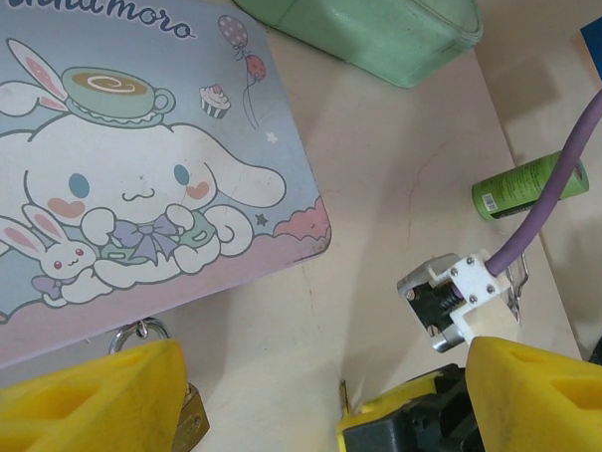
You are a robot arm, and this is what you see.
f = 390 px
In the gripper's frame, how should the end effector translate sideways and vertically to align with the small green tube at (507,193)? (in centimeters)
20.3 cm right, 10.3 cm down

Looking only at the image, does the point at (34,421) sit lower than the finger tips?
yes

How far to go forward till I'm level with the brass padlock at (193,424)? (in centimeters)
about 4.6 cm

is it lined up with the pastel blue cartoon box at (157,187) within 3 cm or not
no

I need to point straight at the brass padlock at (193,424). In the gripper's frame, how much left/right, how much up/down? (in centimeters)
5.9 cm left, 9.3 cm down

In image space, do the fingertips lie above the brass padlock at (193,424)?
yes

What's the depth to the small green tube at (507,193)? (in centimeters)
about 43.0 cm

